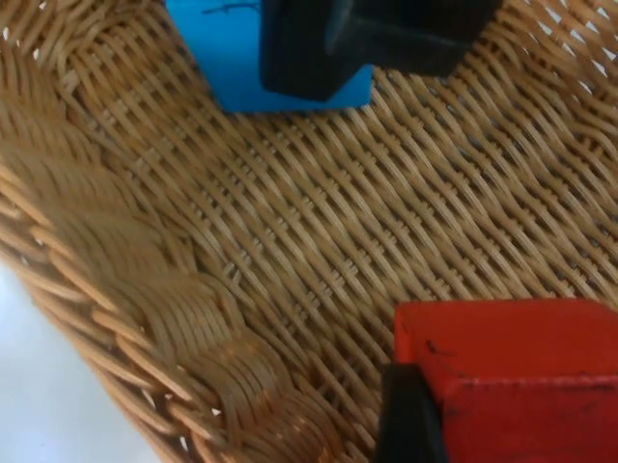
How far does the camera sit from the red cube at column 513, row 370 (m)?

About 0.10 metres

What's the z-distance of the blue cube at column 228, row 58 from the camera (m)?

About 0.17 metres

I'd like the distance from the camera to the spot at pixel column 151, row 343. Measure in m.

About 0.13 metres

Find the real distance, not the image one, between the red cube at column 513, row 370 and the blue cube at column 228, row 58. Measure in m.

About 0.12 metres

